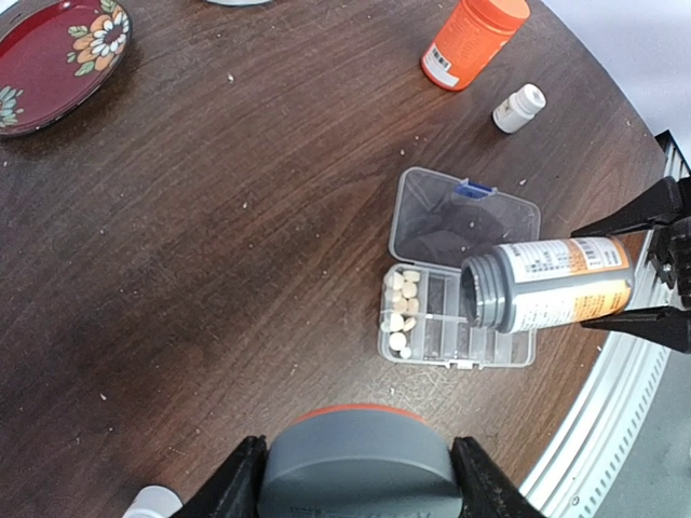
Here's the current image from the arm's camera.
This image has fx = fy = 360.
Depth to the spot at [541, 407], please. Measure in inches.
About 10.7in from the camera.
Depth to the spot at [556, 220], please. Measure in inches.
About 12.5in from the camera.
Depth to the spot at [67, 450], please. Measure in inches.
About 6.7in from the camera.
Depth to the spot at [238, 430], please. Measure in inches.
About 8.2in from the camera.
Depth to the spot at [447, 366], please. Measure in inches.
About 9.5in from the camera.
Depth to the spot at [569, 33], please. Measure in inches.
About 16.6in from the camera.
